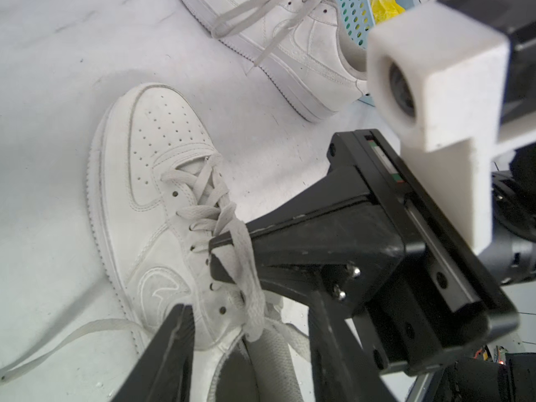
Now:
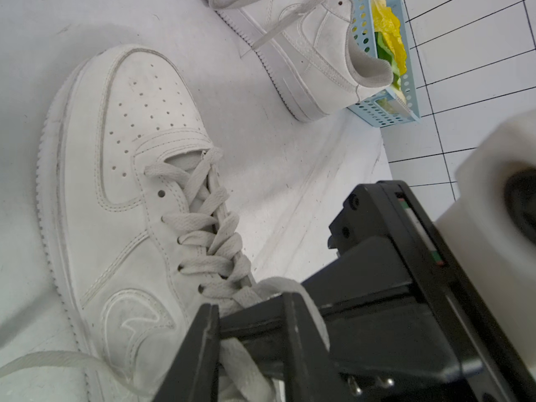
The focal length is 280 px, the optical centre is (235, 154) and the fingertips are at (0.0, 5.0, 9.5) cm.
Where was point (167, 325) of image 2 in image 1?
[184, 290]
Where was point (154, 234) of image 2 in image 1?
[172, 225]
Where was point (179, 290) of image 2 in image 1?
[192, 265]
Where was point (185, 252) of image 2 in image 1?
[195, 236]
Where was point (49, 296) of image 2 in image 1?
[103, 283]
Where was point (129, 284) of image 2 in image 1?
[156, 264]
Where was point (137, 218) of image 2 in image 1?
[159, 214]
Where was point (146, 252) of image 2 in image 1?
[166, 239]
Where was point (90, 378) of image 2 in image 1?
[137, 341]
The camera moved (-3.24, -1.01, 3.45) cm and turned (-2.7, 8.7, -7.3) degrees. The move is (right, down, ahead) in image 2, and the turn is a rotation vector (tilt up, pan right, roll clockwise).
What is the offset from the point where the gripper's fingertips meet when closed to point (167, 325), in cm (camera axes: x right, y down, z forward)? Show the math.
Match in image 1: (184, 290)
Lens distortion: small
Without the rotation = (184, 290) rotated by (2.7, -8.7, 7.3) degrees = (123, 269)
Shift in y = 269 - 325 = -56 px
Pixels from centre = 269 - 154 = 115 px
Depth = (focal length * move down - pixels from centre * move ahead) / shift = (280 * (-1.01) - 115 * 3.45) / (-56) = (-282.8 - 396.75) / (-56) = -679.55 / (-56) = 12.1 cm
Right of the camera ~ -3.0 cm
Down from the camera ~ 6.9 cm
From the fingertips = (right, down, depth) - fingertips = (-3.0, 6.9, 12.1) - (0.0, 5.0, 9.5) = (-3.0, 1.9, 2.6) cm
Between the fingers? no
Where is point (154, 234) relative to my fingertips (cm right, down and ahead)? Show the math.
Match in image 1: (172, 225)
Lens distortion: small
Without the rotation = (172, 225) rotated by (2.7, -8.7, 7.3) degrees = (118, 203)
Shift in x = 118 - 154 = -36 px
Pixels from centre = 118 - 235 = -117 px
Depth = (focal length * move right - pixels from centre * move ahead) / shift = (280 * (-3.24) - (-117) * 3.45) / (-36) = (-907.2 - (-403.65)) / (-36) = -503.55 / (-36) = 14.0 cm
Right of the camera ~ -4.0 cm
Down from the camera ~ 3.8 cm
From the fingertips = (right, down, depth) - fingertips = (-4.0, 3.8, 14.0) - (0.0, 5.0, 9.5) = (-4.0, -1.2, 4.5) cm
Between the fingers? no
